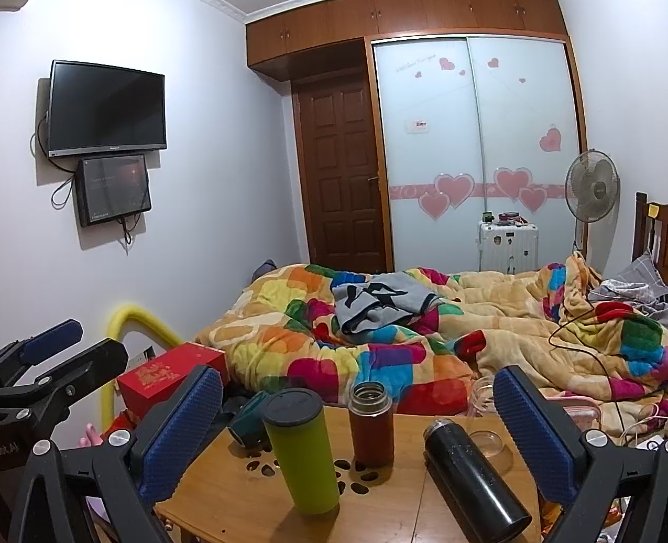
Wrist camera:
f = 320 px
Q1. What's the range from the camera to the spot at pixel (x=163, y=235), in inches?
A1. Looking through the camera, the spot at pixel (x=163, y=235) is about 62.8 inches away.

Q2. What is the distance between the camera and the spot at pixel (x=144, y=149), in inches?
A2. The depth of the spot at pixel (x=144, y=149) is 52.3 inches.

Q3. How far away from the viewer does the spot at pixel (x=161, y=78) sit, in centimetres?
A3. The spot at pixel (x=161, y=78) sits 134.3 centimetres from the camera.

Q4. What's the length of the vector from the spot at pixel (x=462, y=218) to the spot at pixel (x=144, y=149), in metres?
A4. The spot at pixel (x=462, y=218) and the spot at pixel (x=144, y=149) sit about 2.066 metres from each other.

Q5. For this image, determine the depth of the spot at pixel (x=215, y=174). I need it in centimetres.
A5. The spot at pixel (x=215, y=174) appears at a camera distance of 201.3 centimetres.

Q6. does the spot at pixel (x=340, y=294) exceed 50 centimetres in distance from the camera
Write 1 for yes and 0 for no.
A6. 1

